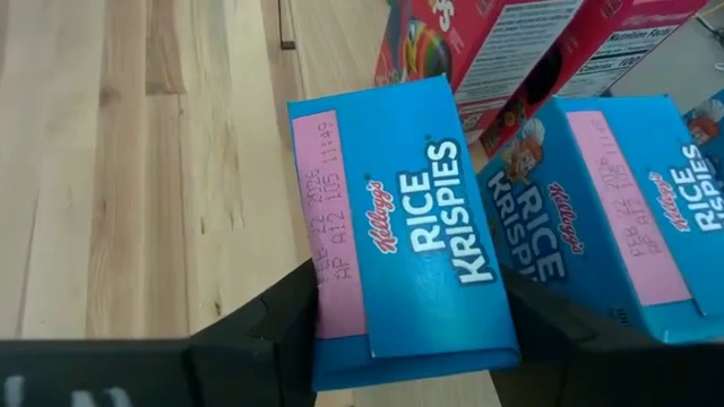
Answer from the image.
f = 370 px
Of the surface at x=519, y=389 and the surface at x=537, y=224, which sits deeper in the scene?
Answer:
surface at x=537, y=224
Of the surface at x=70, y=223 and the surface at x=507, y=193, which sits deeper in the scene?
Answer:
surface at x=70, y=223
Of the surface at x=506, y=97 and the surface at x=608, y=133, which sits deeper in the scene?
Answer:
surface at x=506, y=97
